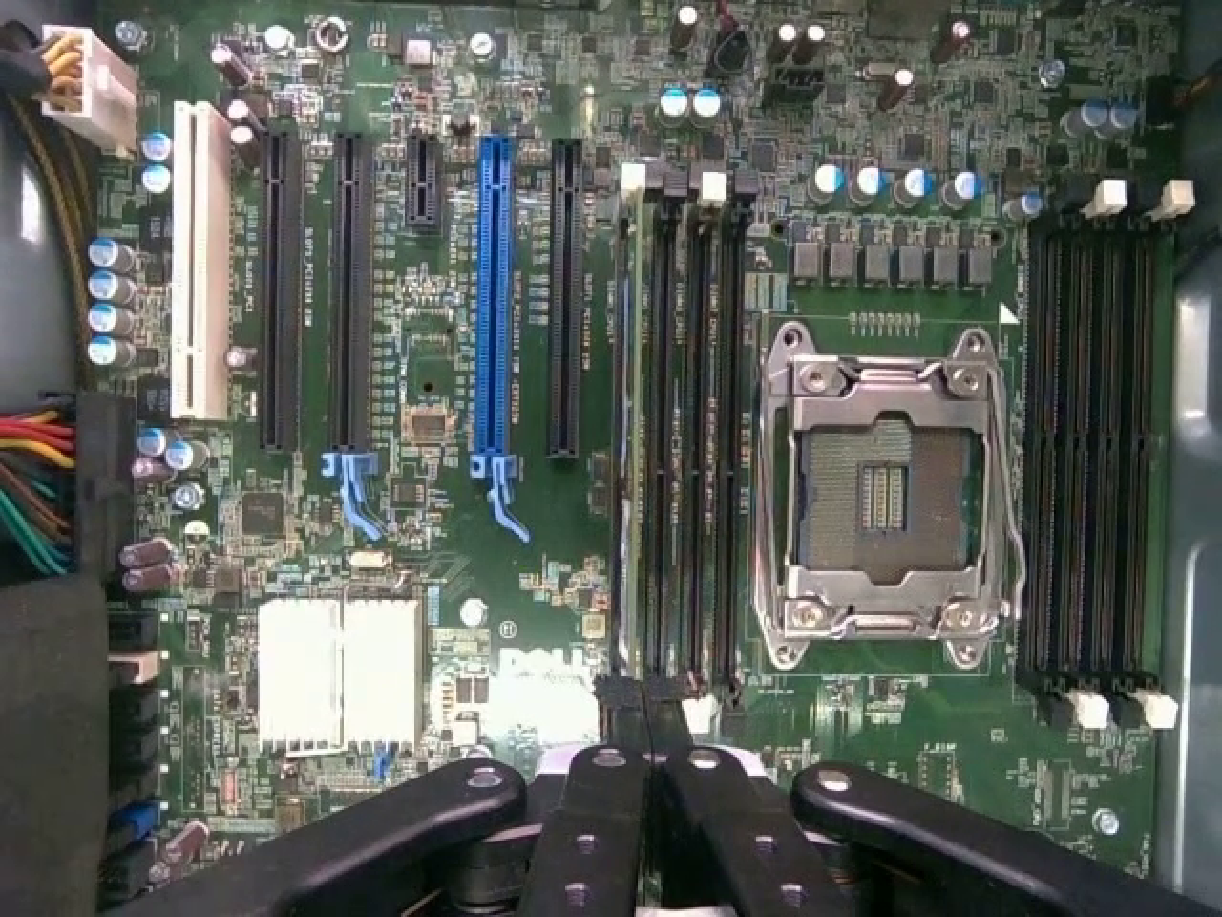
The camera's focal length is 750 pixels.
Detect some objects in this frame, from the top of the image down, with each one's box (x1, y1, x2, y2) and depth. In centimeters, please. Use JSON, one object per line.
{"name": "cylindrical capacitor", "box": [930, 19, 972, 65], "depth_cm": 21.2}
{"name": "cylindrical capacitor", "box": [790, 25, 827, 65], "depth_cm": 21.1}
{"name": "cylindrical capacitor", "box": [210, 42, 252, 88], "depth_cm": 20.7}
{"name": "cylindrical capacitor", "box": [691, 88, 722, 128], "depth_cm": 21.2}
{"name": "cylindrical capacitor", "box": [1060, 99, 1109, 138], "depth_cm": 21.8}
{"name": "white PCI slot", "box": [170, 101, 231, 420], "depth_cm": 20.2}
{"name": "black PCIe slot", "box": [258, 132, 304, 451], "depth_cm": 21.5}
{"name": "black PCIe slot", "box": [328, 134, 374, 451], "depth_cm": 20.9}
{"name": "blue PCIe slot", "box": [470, 136, 529, 543], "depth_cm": 21.1}
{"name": "black PCIe slot", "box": [546, 139, 584, 458], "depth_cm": 21.7}
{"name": "cylindrical capacitor", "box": [808, 164, 846, 206], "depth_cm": 21.5}
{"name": "cylindrical capacitor", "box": [848, 166, 882, 206], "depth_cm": 21.6}
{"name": "cylindrical capacitor", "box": [939, 172, 980, 210], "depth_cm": 21.7}
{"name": "cylindrical capacitor", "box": [88, 237, 136, 273], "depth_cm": 20.8}
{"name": "cylindrical capacitor", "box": [88, 269, 137, 306], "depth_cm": 20.6}
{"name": "cylindrical capacitor", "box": [88, 302, 136, 338], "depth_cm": 20.7}
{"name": "cylindrical capacitor", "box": [86, 334, 137, 369], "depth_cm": 20.7}
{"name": "cylindrical capacitor", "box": [164, 439, 210, 472], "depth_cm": 20.9}
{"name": "cylindrical capacitor", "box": [118, 537, 174, 569], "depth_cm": 21.3}

